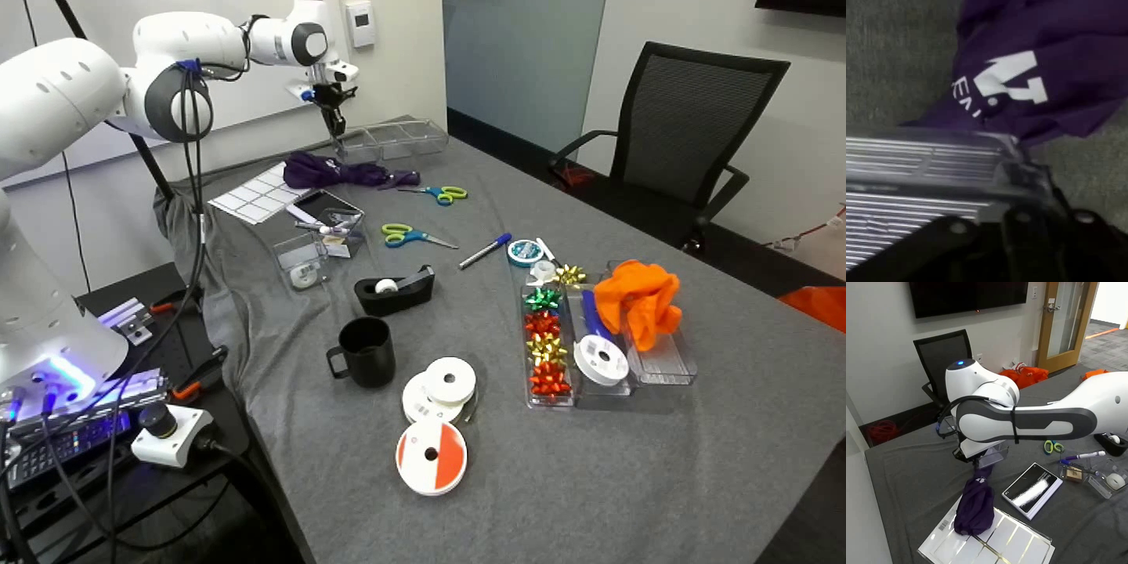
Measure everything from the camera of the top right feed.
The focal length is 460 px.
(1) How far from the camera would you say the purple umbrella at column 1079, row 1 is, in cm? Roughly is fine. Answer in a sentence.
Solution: From where the picture was taken, the purple umbrella at column 1079, row 1 is about 18cm away.
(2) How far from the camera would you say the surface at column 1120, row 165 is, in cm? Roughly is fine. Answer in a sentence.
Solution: From where the picture was taken, the surface at column 1120, row 165 is about 29cm away.
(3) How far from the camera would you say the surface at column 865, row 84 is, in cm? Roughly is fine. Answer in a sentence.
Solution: From where the picture was taken, the surface at column 865, row 84 is about 26cm away.
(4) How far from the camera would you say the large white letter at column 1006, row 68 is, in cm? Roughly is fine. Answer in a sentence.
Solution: From where the picture was taken, the large white letter at column 1006, row 68 is about 20cm away.
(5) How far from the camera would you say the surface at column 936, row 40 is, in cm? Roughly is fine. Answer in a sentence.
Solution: From where the picture was taken, the surface at column 936, row 40 is about 25cm away.
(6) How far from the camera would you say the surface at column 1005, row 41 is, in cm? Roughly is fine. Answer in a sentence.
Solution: From where the picture was taken, the surface at column 1005, row 41 is about 20cm away.
